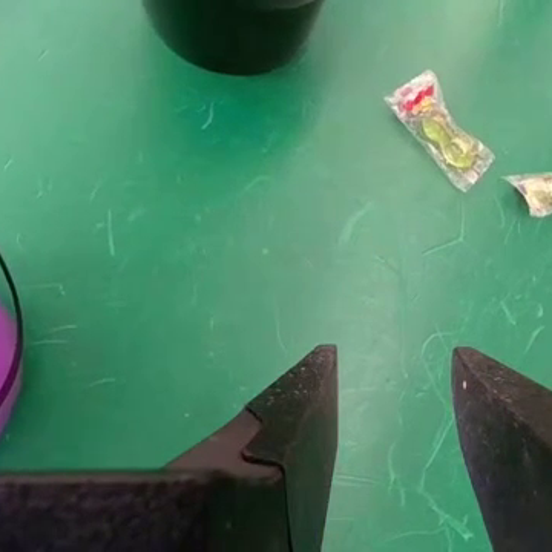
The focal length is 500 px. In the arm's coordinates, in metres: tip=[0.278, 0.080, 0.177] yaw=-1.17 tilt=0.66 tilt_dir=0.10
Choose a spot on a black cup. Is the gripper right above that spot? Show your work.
Black cup: at (236, 37)
Going straight down, the gripper lands at: (301, 402)
Error right in the image ≈ -0.046 m
Error up in the image ≈ 0.196 m
Image right, in the arm's axes = (cos(yaw), sin(yaw)) = (cos(-1.17), sin(-1.17)) = (0.390, -0.921)
Image up, in the arm's axes = (-sin(yaw), cos(yaw)) = (0.921, 0.390)
Move = error right × image right + error up × image up = -0.046 × (0.390, -0.921) + 0.196 × (0.921, 0.390) = (0.163, 0.119) m
New position = tip + move = (0.278, 0.080) + (0.163, 0.119) = (0.441, 0.199) m
Length of the move = √(0.163² + 0.119²) = 0.202 m
Lined up (within 0.02 m)? 0.202 ≥ 0.02, so no
